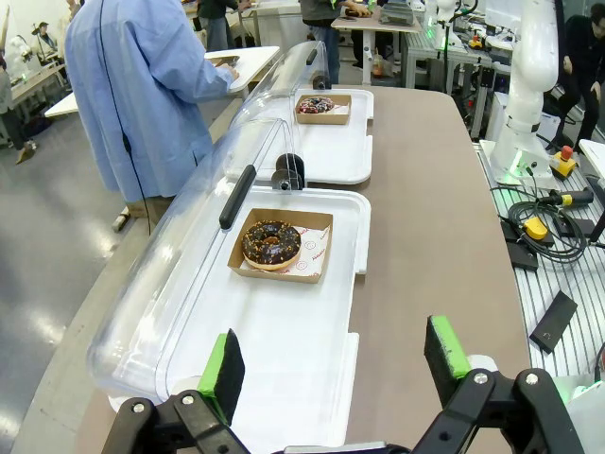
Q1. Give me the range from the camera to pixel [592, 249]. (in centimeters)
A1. That's 68.4 cm.

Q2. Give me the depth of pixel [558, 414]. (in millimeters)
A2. Close to 63 mm.

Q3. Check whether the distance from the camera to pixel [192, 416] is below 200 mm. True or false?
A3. True

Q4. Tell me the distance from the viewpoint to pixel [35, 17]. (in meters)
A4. About 2.758 m from the camera.

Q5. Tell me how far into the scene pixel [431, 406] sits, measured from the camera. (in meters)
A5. Pixel [431, 406] sits about 0.381 m away.

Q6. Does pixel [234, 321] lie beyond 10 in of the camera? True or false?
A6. True

